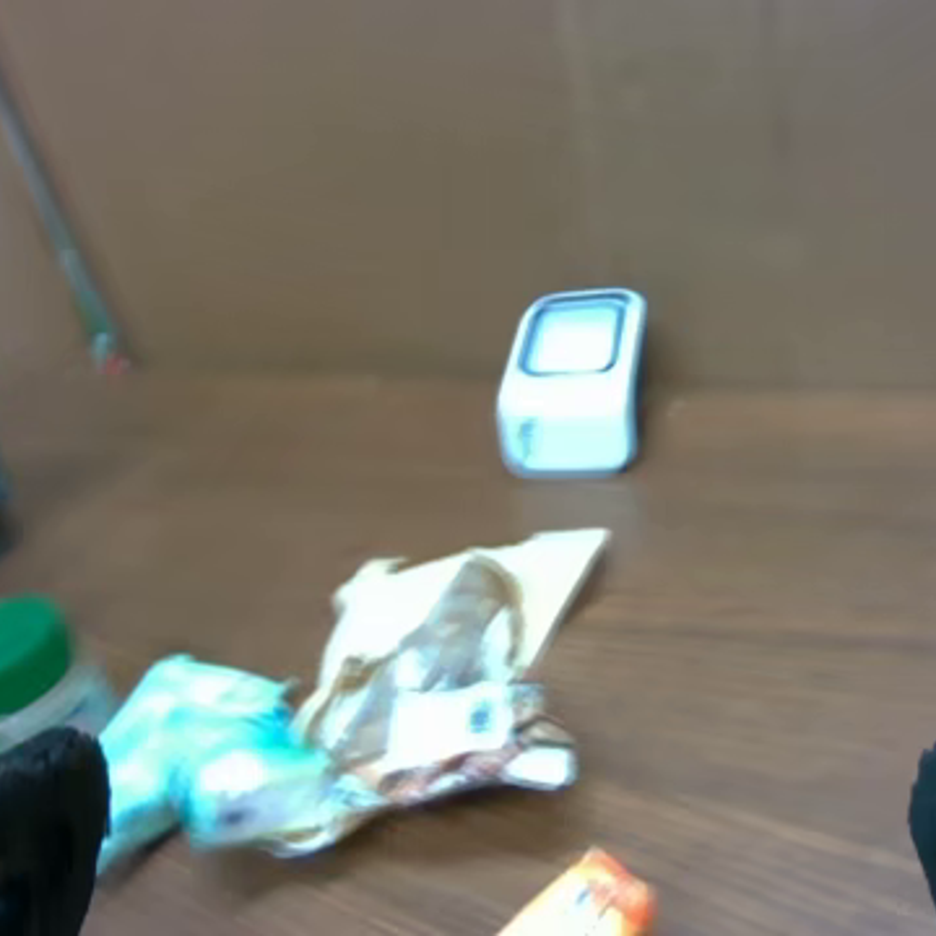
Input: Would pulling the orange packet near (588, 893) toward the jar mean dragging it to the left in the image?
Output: Yes.
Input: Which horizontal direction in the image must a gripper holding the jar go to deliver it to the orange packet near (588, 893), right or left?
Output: Right.
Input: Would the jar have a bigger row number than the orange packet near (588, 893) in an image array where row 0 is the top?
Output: No.
